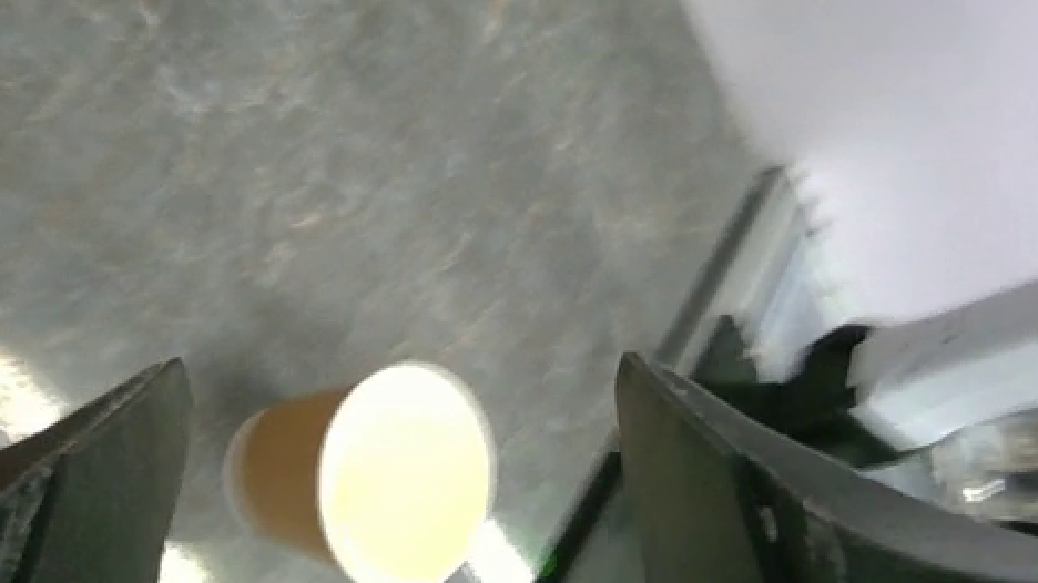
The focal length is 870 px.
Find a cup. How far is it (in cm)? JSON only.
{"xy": [369, 475], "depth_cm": 33.5}
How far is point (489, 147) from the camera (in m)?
0.544
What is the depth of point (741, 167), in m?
0.775
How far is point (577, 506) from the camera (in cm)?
55.7
